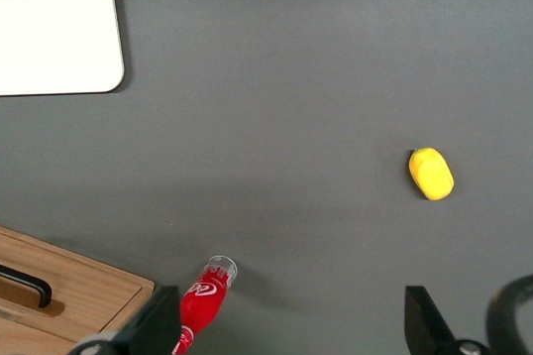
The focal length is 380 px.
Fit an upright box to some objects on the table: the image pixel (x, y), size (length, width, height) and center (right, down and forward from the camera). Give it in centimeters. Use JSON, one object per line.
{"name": "yellow oval object", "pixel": [428, 169], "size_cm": [7.3, 5.0, 4.3], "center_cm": [23.7, -0.8, 53.6]}

